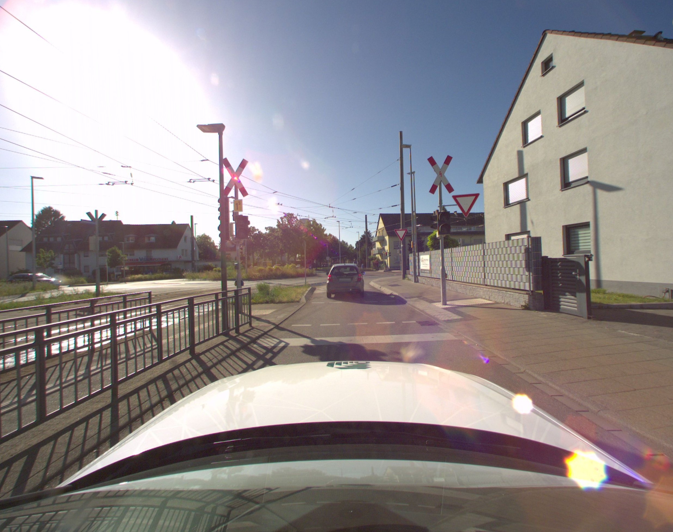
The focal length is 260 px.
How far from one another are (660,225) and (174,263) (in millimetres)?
60259

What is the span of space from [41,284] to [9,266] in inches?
1841

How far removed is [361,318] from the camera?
7425mm

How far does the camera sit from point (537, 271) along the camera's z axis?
267 inches

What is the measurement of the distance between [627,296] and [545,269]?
4.12 meters

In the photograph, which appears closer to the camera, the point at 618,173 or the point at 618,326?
the point at 618,326

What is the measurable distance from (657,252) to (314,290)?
44.8 ft

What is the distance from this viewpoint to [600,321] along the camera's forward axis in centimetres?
534

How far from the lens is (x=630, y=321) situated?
17.0 feet

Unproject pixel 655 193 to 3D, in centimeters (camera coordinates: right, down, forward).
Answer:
(1027, -231, 814)

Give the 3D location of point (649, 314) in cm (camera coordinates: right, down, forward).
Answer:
(714, 109, 582)

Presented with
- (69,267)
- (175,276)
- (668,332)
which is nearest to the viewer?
(668,332)

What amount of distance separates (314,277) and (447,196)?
67.4ft

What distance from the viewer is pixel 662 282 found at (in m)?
8.07

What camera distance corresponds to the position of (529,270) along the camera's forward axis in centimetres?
692

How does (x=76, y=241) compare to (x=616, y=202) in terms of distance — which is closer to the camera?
(x=616, y=202)

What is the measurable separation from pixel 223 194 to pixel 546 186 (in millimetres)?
13972

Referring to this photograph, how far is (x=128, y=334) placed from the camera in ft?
11.2

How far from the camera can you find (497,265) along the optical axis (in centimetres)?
829

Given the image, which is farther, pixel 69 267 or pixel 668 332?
pixel 69 267

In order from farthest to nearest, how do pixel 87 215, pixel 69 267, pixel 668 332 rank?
pixel 69 267, pixel 87 215, pixel 668 332

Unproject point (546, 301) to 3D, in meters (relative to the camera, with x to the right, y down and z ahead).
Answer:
(5.49, 0.92, 6.75)

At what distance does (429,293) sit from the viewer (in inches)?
443
